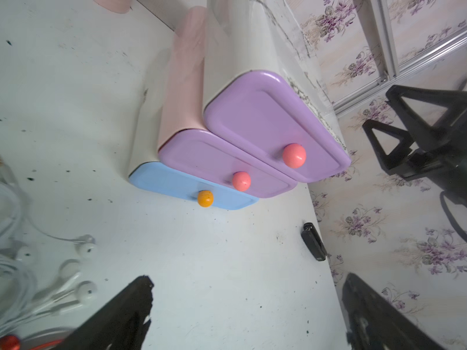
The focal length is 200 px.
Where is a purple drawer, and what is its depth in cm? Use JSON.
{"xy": [195, 152], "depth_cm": 19.7}
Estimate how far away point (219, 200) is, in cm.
32.2
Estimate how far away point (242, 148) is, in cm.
19.9
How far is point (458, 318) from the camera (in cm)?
49.6
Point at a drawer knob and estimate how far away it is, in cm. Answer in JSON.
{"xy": [294, 152], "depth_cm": 19.3}
